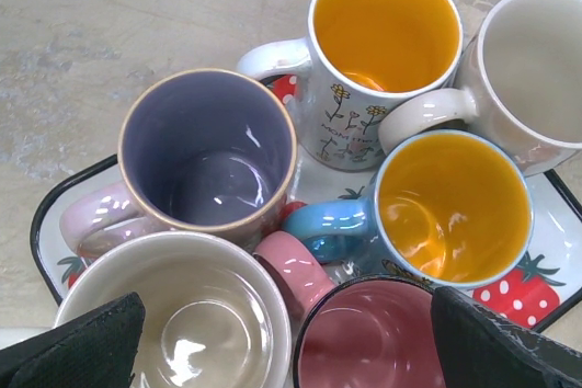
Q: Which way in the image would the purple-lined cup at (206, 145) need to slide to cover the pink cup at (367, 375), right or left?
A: right
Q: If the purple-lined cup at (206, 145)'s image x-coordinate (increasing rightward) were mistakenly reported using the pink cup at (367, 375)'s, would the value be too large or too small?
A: too large
